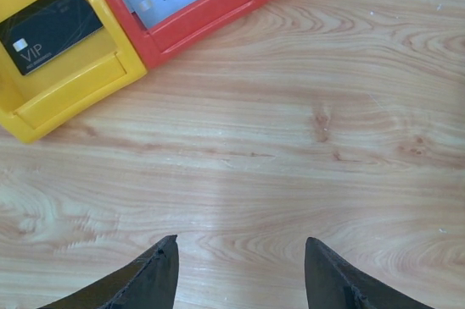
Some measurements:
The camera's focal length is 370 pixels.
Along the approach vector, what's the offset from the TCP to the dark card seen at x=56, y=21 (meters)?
Still 0.255m.
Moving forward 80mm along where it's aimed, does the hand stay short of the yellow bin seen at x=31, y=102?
yep
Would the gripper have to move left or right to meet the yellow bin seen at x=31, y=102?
Left, judging by the image.
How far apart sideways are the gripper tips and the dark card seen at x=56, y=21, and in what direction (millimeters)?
171mm to the left.
